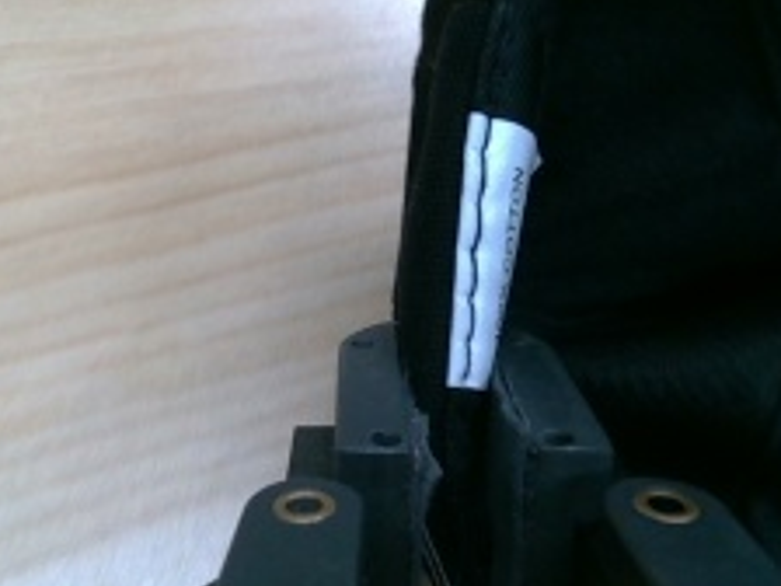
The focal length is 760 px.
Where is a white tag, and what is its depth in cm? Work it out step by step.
Location: (500, 162)
Opposite edges: (472, 388), (506, 122)
Size in the image = √((506 − 472)² + (388 − 122)²) = 268 px
Actual size ≈ 2.9 cm
Depth = focal length × actual size / size in the image = 760 × 2.9 / 268 = 8.2 cm
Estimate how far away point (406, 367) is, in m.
0.090
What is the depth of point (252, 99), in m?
0.173
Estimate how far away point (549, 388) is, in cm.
8.4
